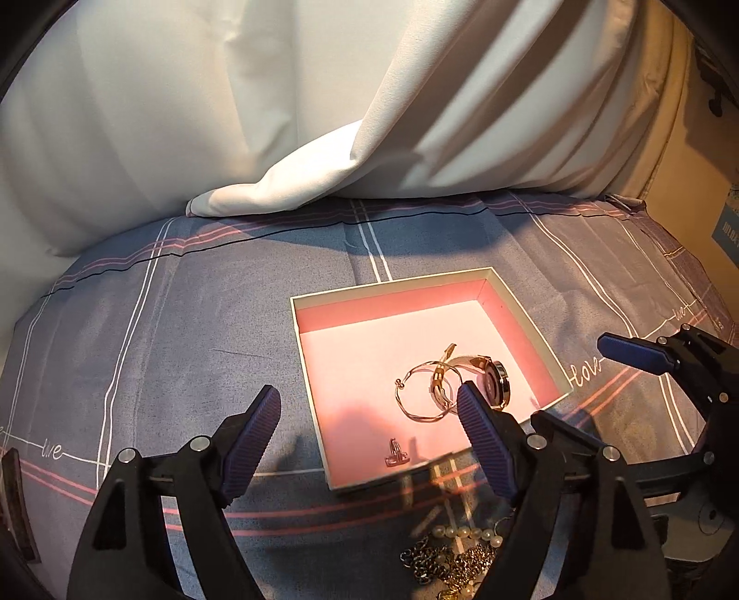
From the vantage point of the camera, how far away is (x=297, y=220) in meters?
0.364

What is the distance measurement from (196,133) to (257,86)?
9.6 cm

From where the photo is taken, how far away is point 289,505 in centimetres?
15.8

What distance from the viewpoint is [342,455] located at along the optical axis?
0.190m

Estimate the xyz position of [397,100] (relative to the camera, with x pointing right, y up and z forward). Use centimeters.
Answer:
(2.2, 16.7, 18.0)

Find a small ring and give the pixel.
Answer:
(396, 453)

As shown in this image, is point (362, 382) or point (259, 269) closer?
point (362, 382)

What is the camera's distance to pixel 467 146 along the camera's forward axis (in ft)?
0.949

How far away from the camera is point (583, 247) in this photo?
1.233ft

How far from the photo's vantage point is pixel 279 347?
0.803 ft

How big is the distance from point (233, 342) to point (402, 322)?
0.533 ft

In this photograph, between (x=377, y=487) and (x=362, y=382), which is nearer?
(x=377, y=487)

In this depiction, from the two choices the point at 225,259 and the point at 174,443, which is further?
the point at 225,259

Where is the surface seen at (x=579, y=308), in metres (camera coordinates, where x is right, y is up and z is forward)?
(0.261, 0.004, 0.284)

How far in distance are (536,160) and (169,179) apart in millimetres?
561

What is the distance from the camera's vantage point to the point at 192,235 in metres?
0.349

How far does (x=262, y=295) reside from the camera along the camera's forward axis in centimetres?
28.1

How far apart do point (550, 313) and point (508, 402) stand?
144 millimetres
